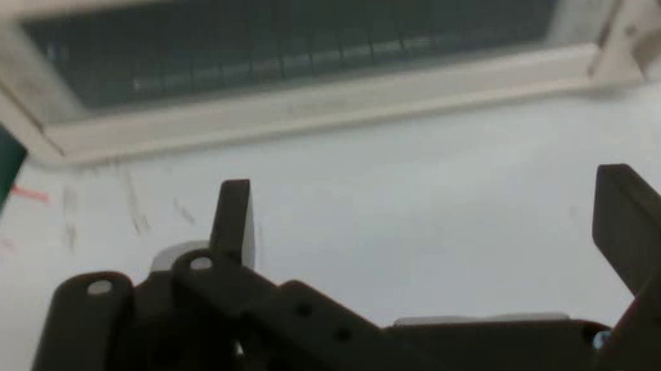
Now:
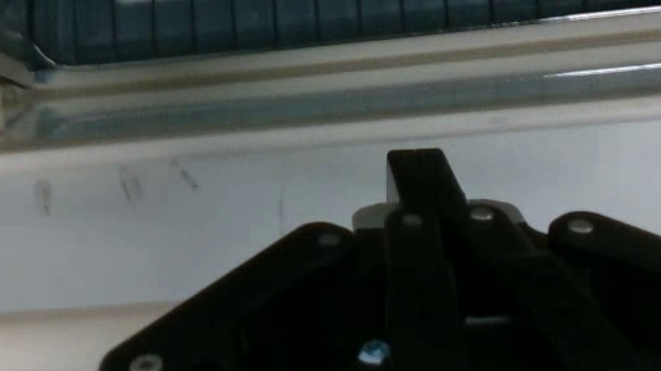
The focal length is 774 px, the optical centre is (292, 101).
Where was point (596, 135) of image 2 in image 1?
[493, 163]
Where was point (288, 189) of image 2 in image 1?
[265, 216]
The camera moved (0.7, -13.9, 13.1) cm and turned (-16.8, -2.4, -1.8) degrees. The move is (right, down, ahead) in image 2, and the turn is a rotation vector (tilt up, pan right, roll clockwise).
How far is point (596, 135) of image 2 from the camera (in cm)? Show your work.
Same point in image 1: (493, 163)
Lens distortion: small
Without the rotation = (493, 163) rotated by (16.8, 2.4, 1.8) degrees = (534, -60)
Disparity in y = -60 - 135 = -195 px
Pixels from centre = -60 - 101 = -161 px
Depth = (focal length × move down - pixels from centre × move ahead) / disparity = (774 × (-13.9) - (-161) × 13.1) / (-195) = (-10758.6 - (-2109.1)) / (-195) = -8649.5 / (-195) = 44.4 cm
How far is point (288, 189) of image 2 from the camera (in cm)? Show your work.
Same point in image 1: (265, 216)
Lens distortion: small
Without the rotation = (265, 216) rotated by (16.8, 2.4, 1.8) degrees = (298, -13)
Disparity in y = -13 - 189 = -202 px
Pixels from centre = -13 - 101 = -114 px
Depth = (focal length × move down - pixels from centre × move ahead) / disparity = (774 × (-13.9) - (-114) × 13.1) / (-202) = (-10758.6 - (-1493.4)) / (-202) = -9265.2 / (-202) = 45.9 cm
